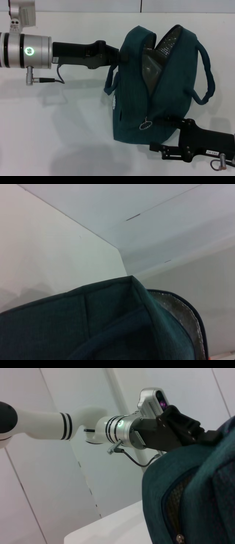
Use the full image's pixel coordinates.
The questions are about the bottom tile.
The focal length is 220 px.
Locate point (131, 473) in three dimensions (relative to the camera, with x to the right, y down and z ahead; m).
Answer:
(0.064, 0.098, 1.305)

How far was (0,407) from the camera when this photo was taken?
1.275 feet

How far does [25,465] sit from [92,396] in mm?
557

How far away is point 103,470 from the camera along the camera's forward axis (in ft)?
4.34

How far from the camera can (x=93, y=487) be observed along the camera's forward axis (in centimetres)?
134.3

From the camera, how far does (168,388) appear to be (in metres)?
0.82

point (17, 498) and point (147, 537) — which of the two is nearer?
point (147, 537)

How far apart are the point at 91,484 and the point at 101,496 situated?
97 mm

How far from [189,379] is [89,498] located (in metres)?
0.92

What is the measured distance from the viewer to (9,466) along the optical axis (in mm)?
1300

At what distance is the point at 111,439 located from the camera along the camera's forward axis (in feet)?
1.43

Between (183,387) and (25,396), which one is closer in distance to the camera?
(183,387)

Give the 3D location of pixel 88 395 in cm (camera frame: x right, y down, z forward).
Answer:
(-18.2, -34.6, 127.1)

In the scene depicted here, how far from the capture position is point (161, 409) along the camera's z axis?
0.41m

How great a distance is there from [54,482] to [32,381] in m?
0.60

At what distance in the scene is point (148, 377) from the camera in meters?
0.90

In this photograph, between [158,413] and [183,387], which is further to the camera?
[183,387]
